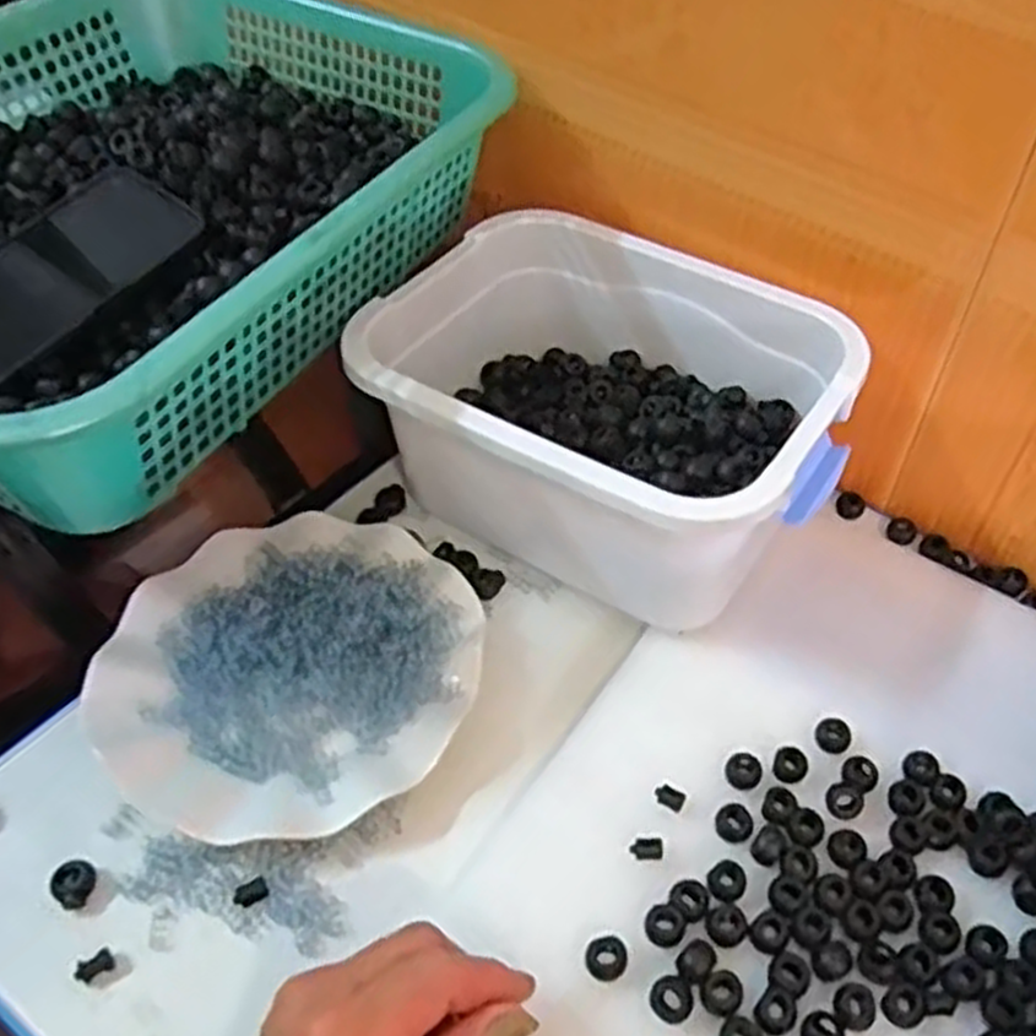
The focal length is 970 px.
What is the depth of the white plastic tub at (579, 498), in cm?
55.1
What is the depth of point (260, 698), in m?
0.484
